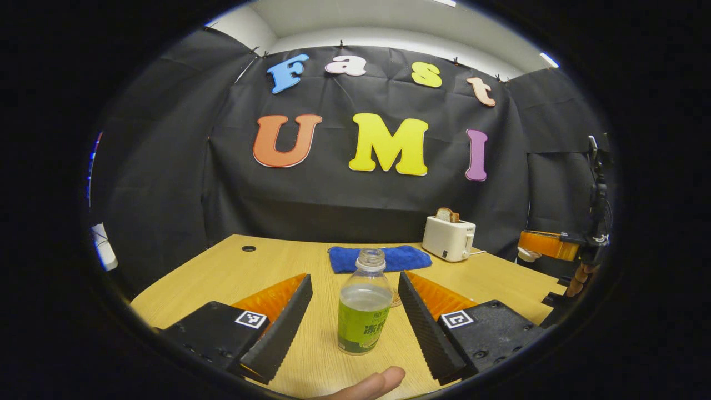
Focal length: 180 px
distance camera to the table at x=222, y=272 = 0.298 m
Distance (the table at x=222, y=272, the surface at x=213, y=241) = 0.438 m
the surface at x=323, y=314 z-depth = 0.242 m
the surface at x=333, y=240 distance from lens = 0.675 m
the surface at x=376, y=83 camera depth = 0.624 m
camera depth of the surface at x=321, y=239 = 0.671 m
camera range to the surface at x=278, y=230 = 0.651 m
